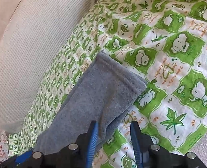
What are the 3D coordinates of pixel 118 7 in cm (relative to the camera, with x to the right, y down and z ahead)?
(3.7, -21.7, 29.3)

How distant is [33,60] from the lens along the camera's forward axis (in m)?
0.572

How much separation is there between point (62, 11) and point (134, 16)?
441mm

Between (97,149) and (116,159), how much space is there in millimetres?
37

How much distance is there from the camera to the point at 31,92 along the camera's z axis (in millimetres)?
658

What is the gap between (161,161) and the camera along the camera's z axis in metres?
0.056

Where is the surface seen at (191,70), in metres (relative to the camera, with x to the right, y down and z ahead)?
(0.091, -0.016, 0.104)

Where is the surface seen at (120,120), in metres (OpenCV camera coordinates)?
(0.022, 0.048, 0.154)

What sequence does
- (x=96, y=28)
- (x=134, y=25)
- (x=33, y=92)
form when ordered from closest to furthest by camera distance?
(x=134, y=25)
(x=96, y=28)
(x=33, y=92)

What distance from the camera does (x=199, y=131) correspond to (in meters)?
0.085

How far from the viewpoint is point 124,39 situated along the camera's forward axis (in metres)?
0.222

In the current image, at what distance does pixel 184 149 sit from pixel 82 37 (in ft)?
1.273

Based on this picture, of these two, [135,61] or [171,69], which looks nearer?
[171,69]

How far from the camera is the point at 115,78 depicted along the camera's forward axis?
176mm

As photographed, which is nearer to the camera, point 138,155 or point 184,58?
point 138,155

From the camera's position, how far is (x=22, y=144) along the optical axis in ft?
2.003

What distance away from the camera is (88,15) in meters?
0.424

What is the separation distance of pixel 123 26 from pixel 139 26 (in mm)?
37

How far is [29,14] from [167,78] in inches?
25.50

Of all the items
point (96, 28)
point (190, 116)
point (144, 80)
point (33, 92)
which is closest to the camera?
point (190, 116)

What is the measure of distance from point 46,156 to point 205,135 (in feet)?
0.464

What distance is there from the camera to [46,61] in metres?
0.600
